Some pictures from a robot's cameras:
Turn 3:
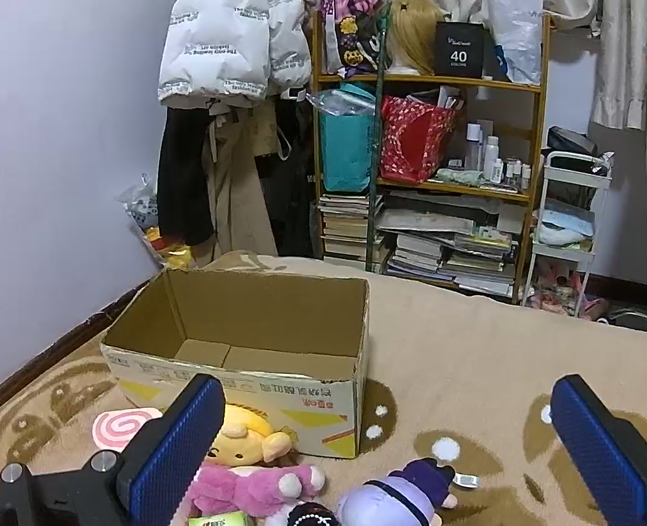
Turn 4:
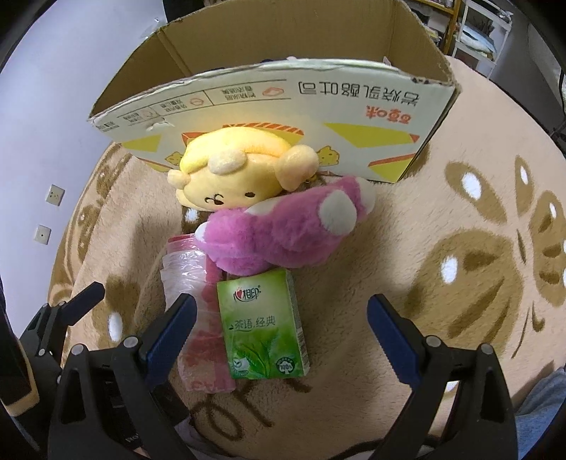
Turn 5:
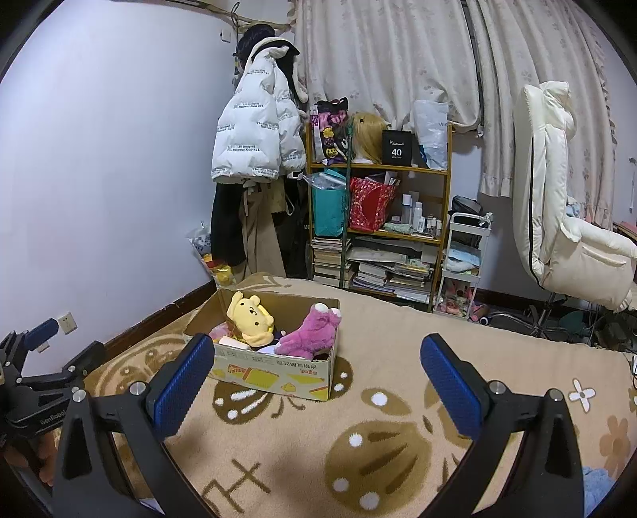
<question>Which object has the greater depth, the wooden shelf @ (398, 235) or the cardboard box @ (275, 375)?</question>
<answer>wooden shelf</answer>
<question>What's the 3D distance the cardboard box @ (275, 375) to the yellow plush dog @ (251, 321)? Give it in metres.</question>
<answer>0.112</answer>
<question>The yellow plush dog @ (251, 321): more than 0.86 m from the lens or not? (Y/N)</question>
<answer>N.</answer>
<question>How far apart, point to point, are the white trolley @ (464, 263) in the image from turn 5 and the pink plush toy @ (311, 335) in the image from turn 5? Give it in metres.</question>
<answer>0.964</answer>
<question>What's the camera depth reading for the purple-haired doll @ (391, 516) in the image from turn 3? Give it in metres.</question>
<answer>0.235</answer>
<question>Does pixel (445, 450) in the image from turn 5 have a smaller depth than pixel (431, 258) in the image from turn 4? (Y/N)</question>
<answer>N.</answer>
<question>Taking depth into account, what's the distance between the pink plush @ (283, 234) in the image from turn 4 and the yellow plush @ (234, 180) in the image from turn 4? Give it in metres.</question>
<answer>0.043</answer>
